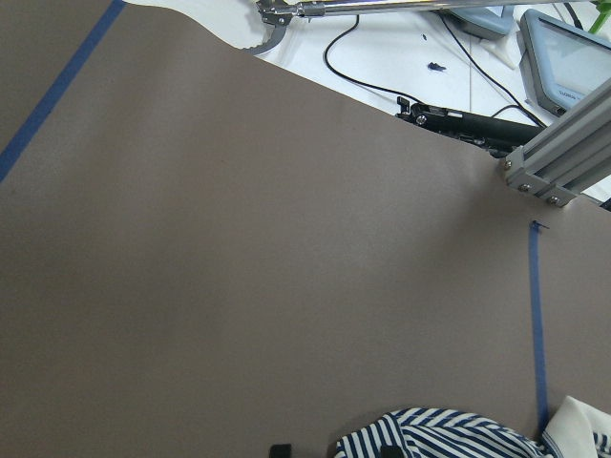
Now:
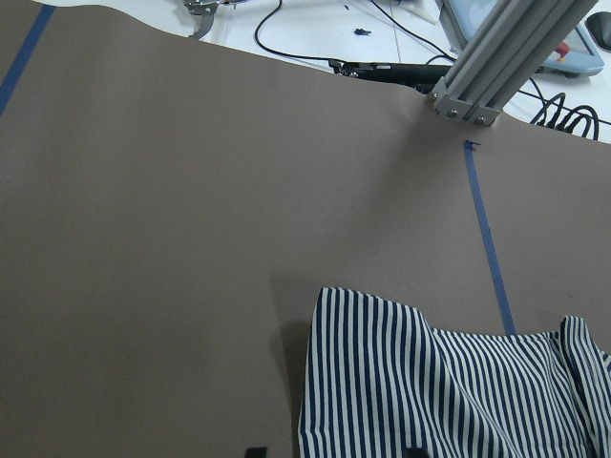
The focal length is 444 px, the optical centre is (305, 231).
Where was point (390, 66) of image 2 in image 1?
[462, 115]
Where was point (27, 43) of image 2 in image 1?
[88, 40]
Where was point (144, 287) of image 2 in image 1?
[159, 341]
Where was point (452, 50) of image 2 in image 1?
[527, 101]
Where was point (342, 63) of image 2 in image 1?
[411, 101]
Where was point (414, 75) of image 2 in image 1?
[486, 128]
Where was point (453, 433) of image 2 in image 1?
out of view
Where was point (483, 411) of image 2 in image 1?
out of view
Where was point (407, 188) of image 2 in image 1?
[460, 266]
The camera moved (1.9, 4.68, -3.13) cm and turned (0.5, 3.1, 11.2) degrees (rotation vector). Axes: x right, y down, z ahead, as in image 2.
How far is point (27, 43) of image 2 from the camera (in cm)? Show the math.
In image 1: (88, 40)
Lens distortion: small
With the camera's turn undone = (88, 40) rotated by (-0.5, -3.1, -11.2) degrees = (24, 88)
Disparity in y = 88 − 43 = 45 px
Pixels from centre = 88 − 231 = -143 px
Depth = (focal length × move down − pixels from centre × move ahead) / disparity = (444 × 4.68 − (-143) × (-3.13)) / 45 = (2077.92 − 447.59) / 45 = 1630.33 / 45 = 36.2 cm
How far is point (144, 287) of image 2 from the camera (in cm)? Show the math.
In image 1: (159, 341)
Lens distortion: small
With the camera's turn undone = (159, 341) rotated by (-0.5, -3.1, -11.2) degrees = (157, 376)
Disparity in y = 376 − 287 = 89 px
Pixels from centre = 376 − 231 = 145 px
Depth = (focal length × move down − pixels from centre × move ahead) / disparity = (444 × 4.68 − 145 × (-3.13)) / 89 = (2077.92 − (-453.85)) / 89 = 2531.77 / 89 = 28.4 cm
